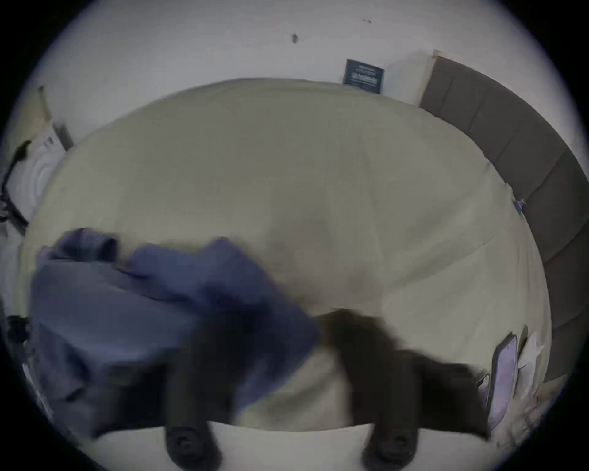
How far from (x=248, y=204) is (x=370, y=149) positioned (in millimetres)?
178

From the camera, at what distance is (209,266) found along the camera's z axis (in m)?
0.102

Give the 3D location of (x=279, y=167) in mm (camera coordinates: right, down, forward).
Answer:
(-15, -71, 172)

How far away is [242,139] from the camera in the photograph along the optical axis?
199mm

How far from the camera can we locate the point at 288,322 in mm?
92

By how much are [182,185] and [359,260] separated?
185mm

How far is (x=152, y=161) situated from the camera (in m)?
0.179

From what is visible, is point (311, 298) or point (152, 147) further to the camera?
point (152, 147)

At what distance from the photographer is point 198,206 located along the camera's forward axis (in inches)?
5.63

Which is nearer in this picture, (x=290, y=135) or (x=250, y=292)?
(x=250, y=292)

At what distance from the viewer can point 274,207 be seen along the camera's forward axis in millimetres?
146

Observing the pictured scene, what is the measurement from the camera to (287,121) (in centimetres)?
23.0

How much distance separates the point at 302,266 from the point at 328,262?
0.020 m

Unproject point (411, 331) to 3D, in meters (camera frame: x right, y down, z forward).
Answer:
(0.090, 0.073, 0.101)

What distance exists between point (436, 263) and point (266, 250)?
6.10 inches

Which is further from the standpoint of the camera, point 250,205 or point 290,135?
point 290,135

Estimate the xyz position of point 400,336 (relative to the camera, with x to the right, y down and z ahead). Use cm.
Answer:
(7.8, 7.5, 10.0)

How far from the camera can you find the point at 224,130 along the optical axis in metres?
0.214

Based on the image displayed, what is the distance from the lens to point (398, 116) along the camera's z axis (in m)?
0.315

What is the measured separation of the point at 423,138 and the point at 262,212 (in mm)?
362

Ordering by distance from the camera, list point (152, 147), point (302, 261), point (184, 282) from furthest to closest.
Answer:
point (152, 147) > point (302, 261) > point (184, 282)

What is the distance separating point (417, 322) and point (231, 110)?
1.325ft

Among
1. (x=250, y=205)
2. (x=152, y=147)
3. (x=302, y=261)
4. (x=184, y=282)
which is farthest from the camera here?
(x=152, y=147)
